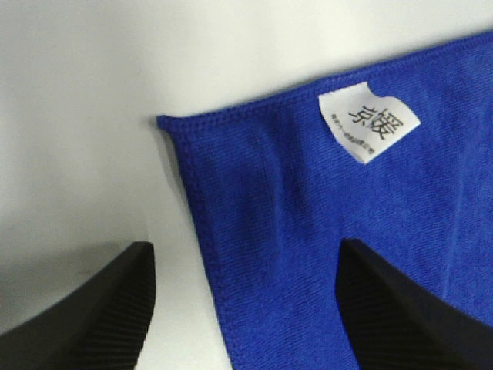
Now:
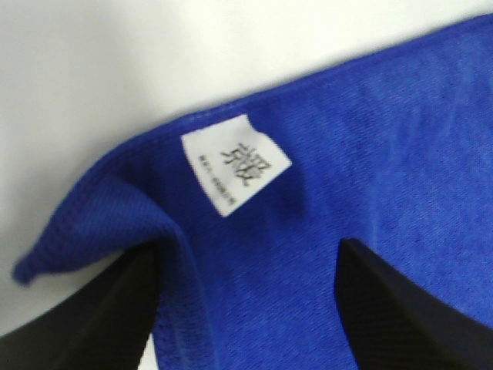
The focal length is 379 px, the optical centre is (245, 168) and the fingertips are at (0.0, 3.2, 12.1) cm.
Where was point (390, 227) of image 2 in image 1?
[471, 195]
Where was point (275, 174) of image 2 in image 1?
[407, 131]
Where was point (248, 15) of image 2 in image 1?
out of view
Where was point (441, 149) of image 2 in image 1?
out of view
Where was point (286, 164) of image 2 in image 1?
[416, 123]
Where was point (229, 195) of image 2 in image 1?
[367, 146]
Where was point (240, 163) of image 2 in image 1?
[373, 120]
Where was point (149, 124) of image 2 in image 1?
[291, 84]
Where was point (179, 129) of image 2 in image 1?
[317, 89]
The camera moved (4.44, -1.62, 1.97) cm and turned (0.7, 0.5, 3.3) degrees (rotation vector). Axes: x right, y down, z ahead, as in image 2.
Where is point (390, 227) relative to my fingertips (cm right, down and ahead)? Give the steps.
Match in image 1: (471, 195)
Lens distortion: small
With the camera's turn undone = (471, 195) rotated by (-0.7, -0.5, -3.3) degrees = (468, 187)
Disparity in x = 468 − 390 = 78 px
Pixels from centre = 468 − 245 = 223 px
Depth = (focal length × move right − pixels from centre × move ahead) ÷ disparity = (379 × 4.44 − 223 × 1.97) ÷ 78 = (1682.76 − 439.31) ÷ 78 = 1243.45 ÷ 78 = 15.9 cm
Right of the camera = (x − centre x) × depth ÷ focal length = (390 − 245) × 15.9 ÷ 379 = 6.1 cm
Down from the camera = (y − centre y) × depth ÷ focal length = (227 − 168) × 15.9 ÷ 379 = 2.5 cm
From the fingertips = (right, down, depth) − fingertips = (6.1, 2.5, 15.9) − (0.0, 3.2, 12.1) = (6.1, -0.7, 3.8) cm
Between the fingers? no
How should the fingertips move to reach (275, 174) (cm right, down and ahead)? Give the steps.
Match in image 1: (407, 131)
Lens distortion: small
With the camera's turn undone = (407, 131) rotated by (-0.7, -0.5, -3.3) degrees = (401, 127)
Disparity in x = 401 − 275 = 126 px
Pixels from centre = 401 − 245 = 156 px
Depth = (focal length × move right − pixels from centre × move ahead) ÷ disparity = (379 × 4.44 − 156 × 1.97) ÷ 126 = (1682.76 − 307.32) ÷ 126 = 1375.44 ÷ 126 = 10.9 cm
Right of the camera = (x − centre x) × depth ÷ focal length = (275 − 245) × 10.9 ÷ 379 = 0.9 cm
Down from the camera = (y − centre y) × depth ÷ focal length = (174 − 168) × 10.9 ÷ 379 = 0.2 cm
From the fingertips = (right, down, depth) − fingertips = (0.9, 0.2, 10.9) − (0.0, 3.2, 12.1) = (0.9, -3.0, -1.2) cm
Between the fingers? no
